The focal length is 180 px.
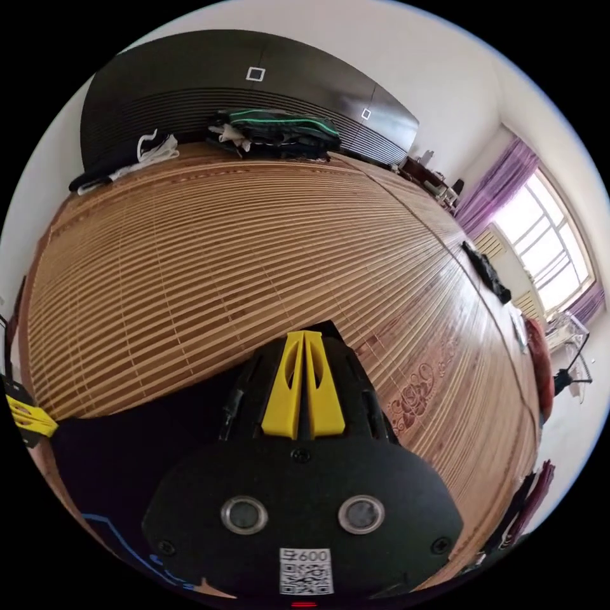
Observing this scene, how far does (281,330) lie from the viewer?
20.7 centimetres

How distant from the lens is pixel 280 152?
0.477m

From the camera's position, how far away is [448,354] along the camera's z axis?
29.9 centimetres

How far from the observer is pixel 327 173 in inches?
21.21
